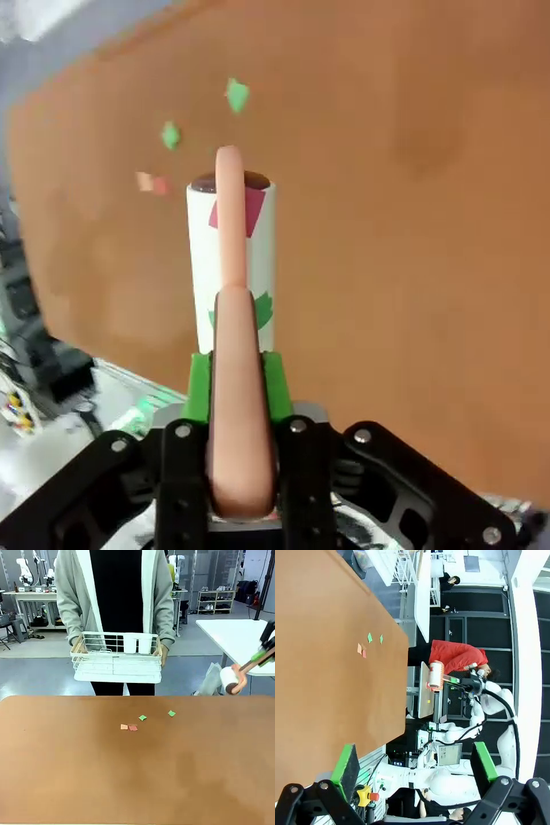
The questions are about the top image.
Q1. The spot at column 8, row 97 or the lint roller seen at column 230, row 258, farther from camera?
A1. the spot at column 8, row 97

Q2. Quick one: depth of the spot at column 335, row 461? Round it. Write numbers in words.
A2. ten centimetres

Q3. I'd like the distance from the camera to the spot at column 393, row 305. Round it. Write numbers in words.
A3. forty centimetres

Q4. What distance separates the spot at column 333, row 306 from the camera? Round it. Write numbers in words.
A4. forty-four centimetres

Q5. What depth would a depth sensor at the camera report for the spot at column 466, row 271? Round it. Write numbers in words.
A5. thirty-five centimetres

